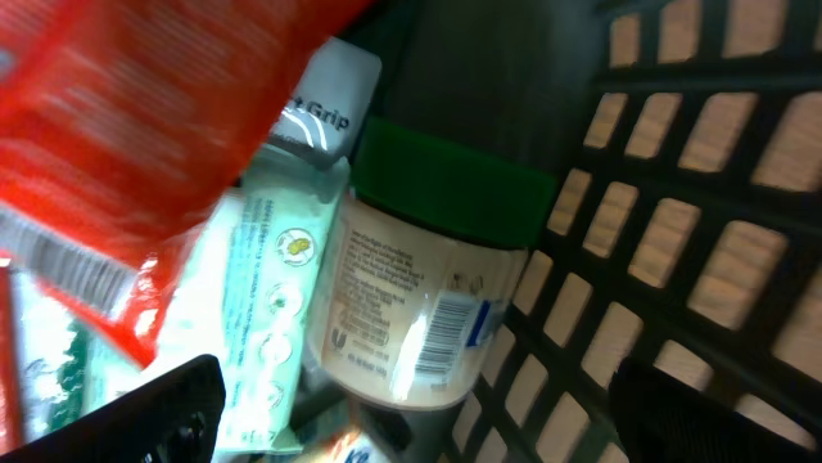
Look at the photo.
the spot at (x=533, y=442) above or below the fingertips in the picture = below
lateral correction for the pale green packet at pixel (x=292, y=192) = left
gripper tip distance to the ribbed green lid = 5 cm
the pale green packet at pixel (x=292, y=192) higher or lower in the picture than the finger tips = higher
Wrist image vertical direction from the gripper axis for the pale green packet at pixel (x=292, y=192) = up
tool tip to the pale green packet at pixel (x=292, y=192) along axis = 6 cm
